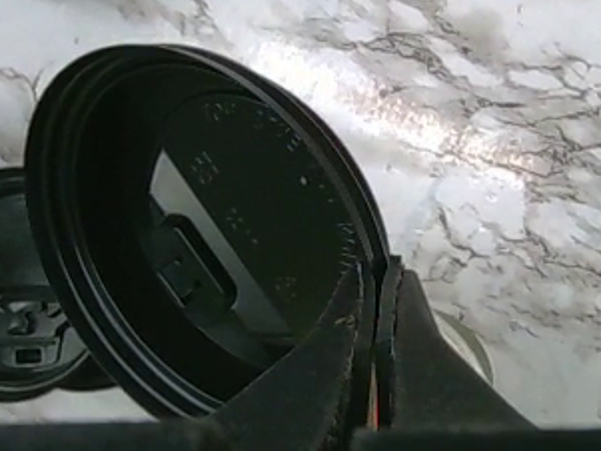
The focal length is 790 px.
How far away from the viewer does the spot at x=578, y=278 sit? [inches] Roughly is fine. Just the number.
13
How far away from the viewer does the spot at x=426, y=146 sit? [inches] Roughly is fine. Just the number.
14
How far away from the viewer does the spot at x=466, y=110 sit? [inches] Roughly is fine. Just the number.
14
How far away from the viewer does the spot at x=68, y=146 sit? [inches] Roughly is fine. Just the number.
7
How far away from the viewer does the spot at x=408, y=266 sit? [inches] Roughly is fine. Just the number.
14
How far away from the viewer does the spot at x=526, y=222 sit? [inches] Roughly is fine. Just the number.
13
